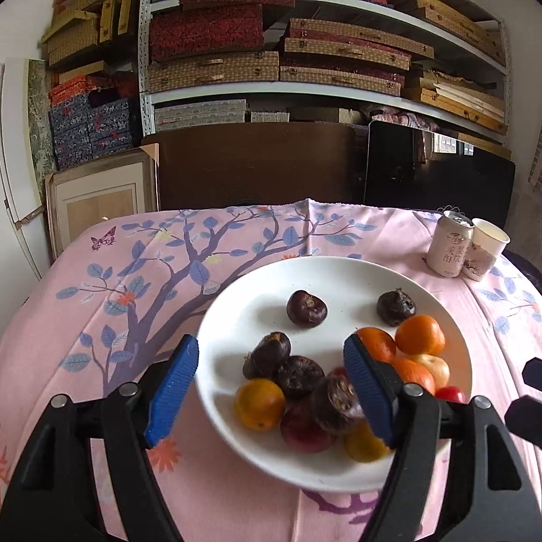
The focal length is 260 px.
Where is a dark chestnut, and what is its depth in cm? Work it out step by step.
Location: (307, 311)
Edge pixels: (288, 302), (324, 319)
Span in pixels = sqrt((324 - 288)**2 + (319 - 302)**2) = 40 px
Physical span ~ 4.1 cm
Distance from the camera = focal length * physical span / span in pixels = 260 * 4.1 / 40 = 26.6 cm
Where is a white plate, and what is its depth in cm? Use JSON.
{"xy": [249, 309], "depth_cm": 26.3}
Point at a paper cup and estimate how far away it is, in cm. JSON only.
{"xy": [488, 247], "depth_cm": 28.1}
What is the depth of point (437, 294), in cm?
30.1
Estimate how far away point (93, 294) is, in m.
0.29
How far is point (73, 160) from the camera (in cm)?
93.2
